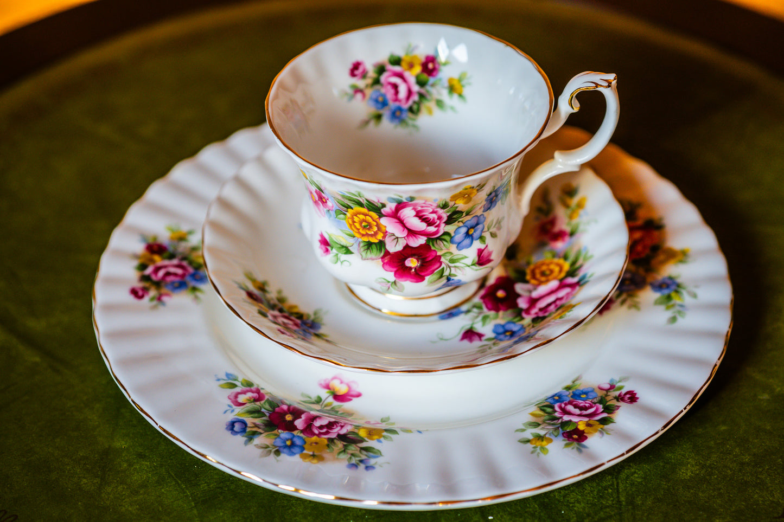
the dessert plate at [389, 456] camera depth ... 0.254 metres.
length of the dessert plate at [389, 456] ... 0.182 metres.
